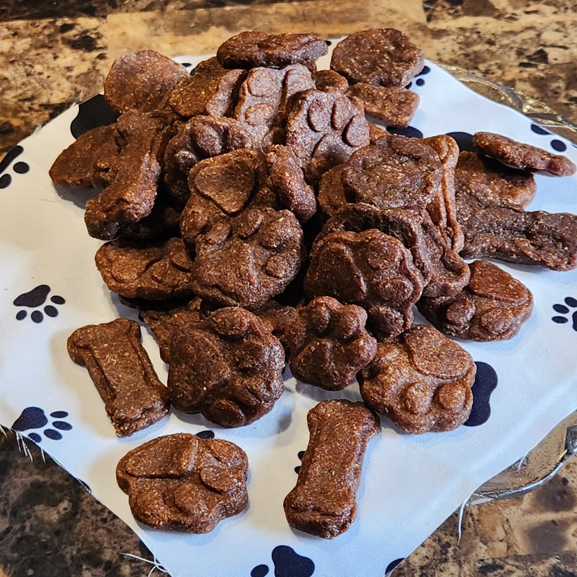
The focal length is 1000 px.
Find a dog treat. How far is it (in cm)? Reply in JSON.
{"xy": [412, 238], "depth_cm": 35.5}
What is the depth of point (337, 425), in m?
0.355
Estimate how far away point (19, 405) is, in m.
0.370
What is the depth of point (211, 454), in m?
0.351
